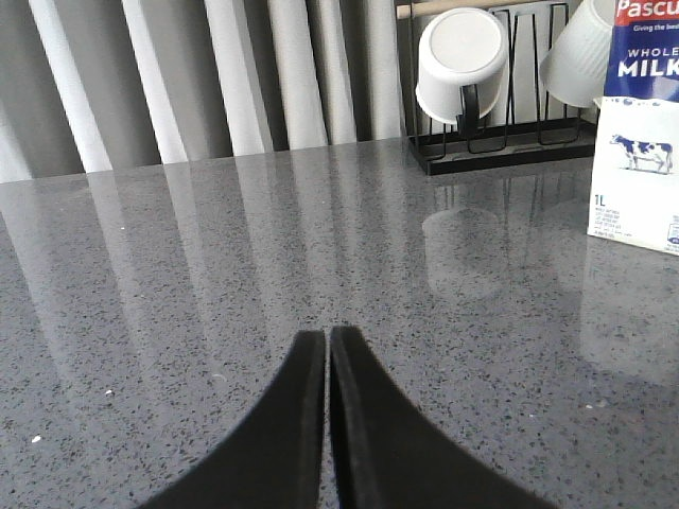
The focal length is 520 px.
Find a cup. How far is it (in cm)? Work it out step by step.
Pixel: (463, 42)
Endpoints: (418, 68), (502, 74)
Span in the image = √((502 − 418)² + (74 − 68)²) = 84 px
Actual span ≈ 8.4 cm
Depth = focal length × actual span ÷ span in the image = 520 × 8.4 ÷ 84 = 52.0 cm
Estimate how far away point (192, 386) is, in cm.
29.5
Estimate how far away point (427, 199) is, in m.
0.524
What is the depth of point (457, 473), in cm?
6.4
